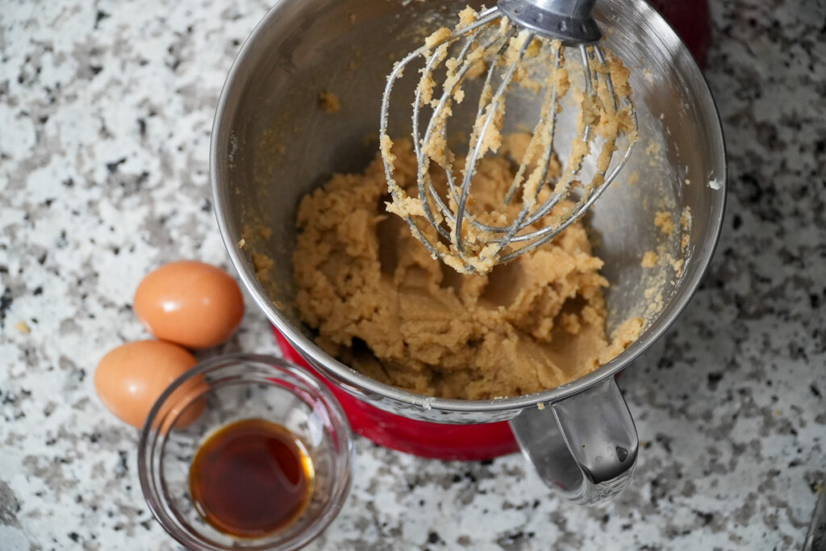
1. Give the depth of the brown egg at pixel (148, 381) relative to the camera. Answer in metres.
0.571 m.
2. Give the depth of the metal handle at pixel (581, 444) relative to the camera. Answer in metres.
0.490 m.
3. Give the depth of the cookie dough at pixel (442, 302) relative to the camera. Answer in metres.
0.573 m.
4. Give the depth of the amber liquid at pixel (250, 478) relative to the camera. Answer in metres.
0.591 m.
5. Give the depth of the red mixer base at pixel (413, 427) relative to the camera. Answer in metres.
0.584 m.
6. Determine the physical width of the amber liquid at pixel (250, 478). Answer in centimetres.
5.8 cm.
